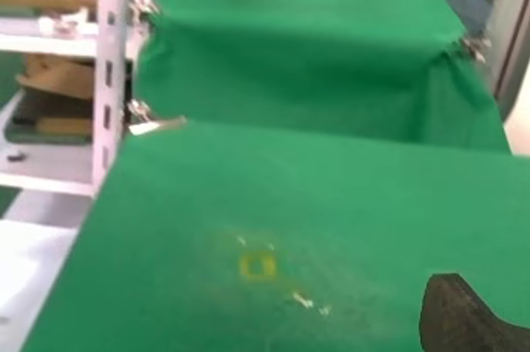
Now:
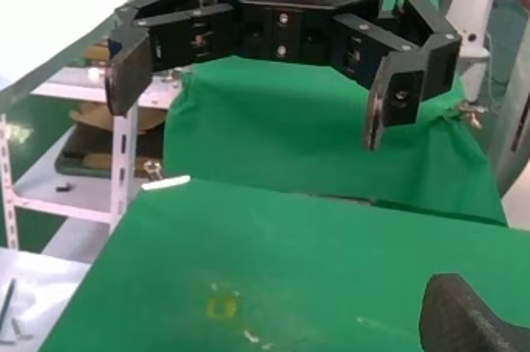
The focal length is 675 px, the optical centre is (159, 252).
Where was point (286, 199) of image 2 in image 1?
[303, 139]
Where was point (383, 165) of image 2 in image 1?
[379, 111]
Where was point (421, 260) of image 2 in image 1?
[475, 203]
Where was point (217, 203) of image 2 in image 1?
[224, 145]
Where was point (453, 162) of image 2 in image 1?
[457, 103]
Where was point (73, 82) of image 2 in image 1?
[20, 32]
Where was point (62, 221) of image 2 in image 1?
[14, 197]
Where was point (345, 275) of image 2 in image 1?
[396, 220]
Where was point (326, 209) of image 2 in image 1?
[352, 147]
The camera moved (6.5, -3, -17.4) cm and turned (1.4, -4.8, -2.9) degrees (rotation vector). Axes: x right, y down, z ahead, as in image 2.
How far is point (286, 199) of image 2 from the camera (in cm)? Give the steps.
Match in image 1: (303, 139)
Lens distortion: small
With the camera's turn undone = (303, 139) rotated by (-1.4, 4.8, 2.9) degrees = (368, 163)
Shift in x = 368 - 286 = 82 px
Pixels from centre = 368 - 159 = 209 px
Depth = (focal length · move right - pixels from centre · move ahead) / shift = (675 · 6.5 - 209 · (-17.4)) / 82 = (4387.5 - (-3636.6)) / 82 = 8024.1 / 82 = 97.9 cm
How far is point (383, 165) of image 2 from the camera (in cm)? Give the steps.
Match in image 1: (379, 111)
Lens distortion: small
With the camera's turn undone = (379, 111) rotated by (-1.4, 4.8, 2.9) degrees = (449, 137)
Shift in x = 449 - 383 = 66 px
Pixels from centre = 449 - 159 = 290 px
Depth = (focal length · move right - pixels from centre · move ahead) / shift = (675 · 6.5 - 290 · (-17.4)) / 66 = (4387.5 - (-5046)) / 66 = 9433.5 / 66 = 142.9 cm
